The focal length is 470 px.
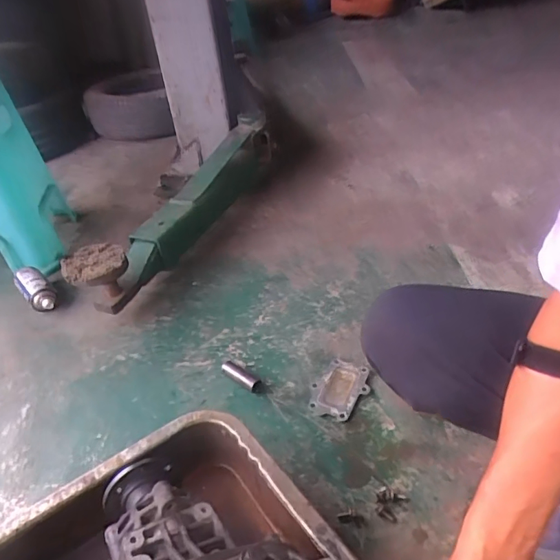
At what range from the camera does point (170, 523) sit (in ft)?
1.697

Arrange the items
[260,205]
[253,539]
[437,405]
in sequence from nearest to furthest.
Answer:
[437,405] → [253,539] → [260,205]

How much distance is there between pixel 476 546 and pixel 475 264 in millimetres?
791

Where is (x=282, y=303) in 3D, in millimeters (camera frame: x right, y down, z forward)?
(5, 51, 1029)

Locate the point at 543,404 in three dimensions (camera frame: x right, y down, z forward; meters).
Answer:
(0.206, 0.097, 0.366)

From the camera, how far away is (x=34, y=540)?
1.861 ft

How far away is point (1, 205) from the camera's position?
1033mm

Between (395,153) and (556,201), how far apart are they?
20.91 inches

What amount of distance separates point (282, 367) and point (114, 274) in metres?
0.373

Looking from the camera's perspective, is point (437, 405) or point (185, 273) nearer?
point (437, 405)

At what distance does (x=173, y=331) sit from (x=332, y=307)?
0.338 meters

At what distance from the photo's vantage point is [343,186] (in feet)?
4.601

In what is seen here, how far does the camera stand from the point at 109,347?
94.3 cm

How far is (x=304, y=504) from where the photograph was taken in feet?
1.814

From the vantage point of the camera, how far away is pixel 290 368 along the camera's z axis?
86.8 centimetres

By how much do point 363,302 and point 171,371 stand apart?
419 mm

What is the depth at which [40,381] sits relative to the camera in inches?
34.11

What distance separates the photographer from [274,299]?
1.038 meters

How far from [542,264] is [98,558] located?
2.109 ft

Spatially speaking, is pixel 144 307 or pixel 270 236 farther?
pixel 270 236

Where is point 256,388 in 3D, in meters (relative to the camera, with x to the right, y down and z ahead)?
(-0.042, 0.192, 0.824)

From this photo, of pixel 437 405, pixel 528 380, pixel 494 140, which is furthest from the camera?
pixel 494 140

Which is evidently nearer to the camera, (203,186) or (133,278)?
(133,278)
